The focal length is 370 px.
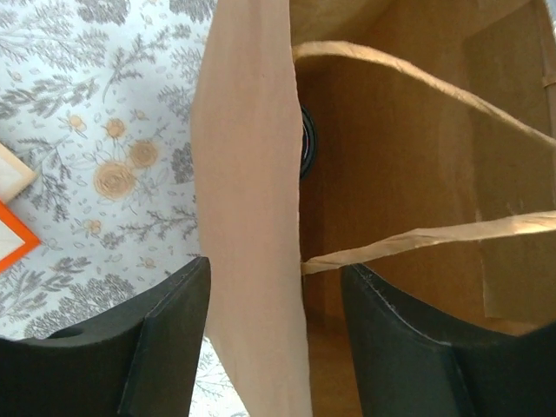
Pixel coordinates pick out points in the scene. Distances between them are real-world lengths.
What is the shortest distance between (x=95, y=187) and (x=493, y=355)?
15.96 inches

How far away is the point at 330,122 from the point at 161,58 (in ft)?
0.694

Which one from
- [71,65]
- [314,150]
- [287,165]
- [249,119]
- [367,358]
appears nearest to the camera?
[367,358]

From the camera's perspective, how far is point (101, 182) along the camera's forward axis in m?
0.388

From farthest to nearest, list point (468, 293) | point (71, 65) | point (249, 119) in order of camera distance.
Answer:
1. point (71, 65)
2. point (468, 293)
3. point (249, 119)

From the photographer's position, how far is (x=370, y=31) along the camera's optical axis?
271mm

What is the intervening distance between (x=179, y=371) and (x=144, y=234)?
31.6 cm

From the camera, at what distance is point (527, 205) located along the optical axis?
0.179m

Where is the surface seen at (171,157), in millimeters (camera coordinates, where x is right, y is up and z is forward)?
(-117, 56, 411)

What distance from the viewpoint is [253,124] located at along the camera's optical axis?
0.164 metres

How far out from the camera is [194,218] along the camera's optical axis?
1.353ft

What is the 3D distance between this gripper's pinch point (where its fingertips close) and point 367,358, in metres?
0.056

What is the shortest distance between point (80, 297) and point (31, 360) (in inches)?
14.77

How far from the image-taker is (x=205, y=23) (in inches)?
17.15

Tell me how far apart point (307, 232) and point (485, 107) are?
245 millimetres

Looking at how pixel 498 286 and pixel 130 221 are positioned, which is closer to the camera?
pixel 498 286

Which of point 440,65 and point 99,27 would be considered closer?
point 440,65

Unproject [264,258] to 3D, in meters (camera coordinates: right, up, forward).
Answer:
(-0.006, -0.021, 0.158)

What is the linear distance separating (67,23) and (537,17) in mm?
420

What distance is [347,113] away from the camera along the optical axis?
12.65 inches

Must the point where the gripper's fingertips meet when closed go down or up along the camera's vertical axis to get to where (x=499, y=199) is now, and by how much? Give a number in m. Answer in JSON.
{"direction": "up", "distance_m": 0.025}

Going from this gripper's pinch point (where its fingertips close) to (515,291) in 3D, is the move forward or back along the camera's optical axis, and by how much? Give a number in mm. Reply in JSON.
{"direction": "forward", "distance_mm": 32}

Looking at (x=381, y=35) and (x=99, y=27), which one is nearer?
(x=381, y=35)

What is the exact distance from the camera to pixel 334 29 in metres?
0.270

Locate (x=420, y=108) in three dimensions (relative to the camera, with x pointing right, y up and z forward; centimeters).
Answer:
(9.3, 6.6, 24.3)

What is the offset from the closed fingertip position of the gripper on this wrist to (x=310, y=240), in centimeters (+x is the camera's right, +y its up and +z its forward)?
(3.6, -1.4, 25.4)

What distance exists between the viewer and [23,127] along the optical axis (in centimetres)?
37.2
